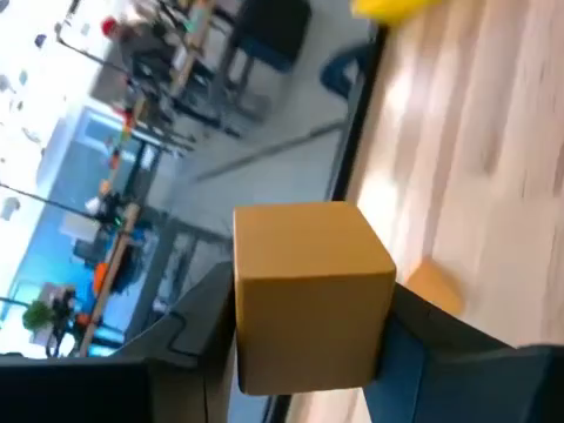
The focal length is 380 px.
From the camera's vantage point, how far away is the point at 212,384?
2.80 inches

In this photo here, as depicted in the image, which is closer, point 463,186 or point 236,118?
point 463,186

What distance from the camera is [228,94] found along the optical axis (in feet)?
12.06

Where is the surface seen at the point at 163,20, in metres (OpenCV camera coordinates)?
(-1.139, -1.840, 3.594)

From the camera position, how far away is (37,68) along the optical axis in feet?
10.99

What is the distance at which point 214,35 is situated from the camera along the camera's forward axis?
11.995ft

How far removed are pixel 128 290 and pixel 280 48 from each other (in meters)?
2.36

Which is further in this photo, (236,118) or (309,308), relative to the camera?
(236,118)

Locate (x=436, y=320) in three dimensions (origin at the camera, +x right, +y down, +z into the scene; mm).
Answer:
(28, 20, 72)

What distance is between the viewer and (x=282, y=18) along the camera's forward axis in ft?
10.54

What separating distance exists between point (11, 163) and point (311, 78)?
276.1 cm

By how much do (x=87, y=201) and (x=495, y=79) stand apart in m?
3.76

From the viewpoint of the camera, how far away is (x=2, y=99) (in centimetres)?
324.9

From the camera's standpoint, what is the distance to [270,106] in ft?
12.09

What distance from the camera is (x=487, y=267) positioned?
284mm

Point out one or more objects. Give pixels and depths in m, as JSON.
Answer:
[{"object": "orange cube", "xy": [311, 304], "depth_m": 0.072}]

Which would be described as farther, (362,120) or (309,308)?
(362,120)

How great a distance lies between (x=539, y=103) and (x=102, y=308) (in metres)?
2.98
